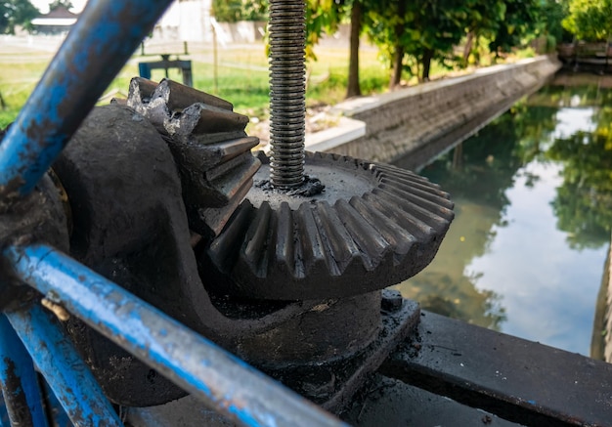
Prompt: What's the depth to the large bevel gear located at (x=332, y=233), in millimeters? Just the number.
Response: 1139

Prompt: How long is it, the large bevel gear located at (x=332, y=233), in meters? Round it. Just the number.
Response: 0.34

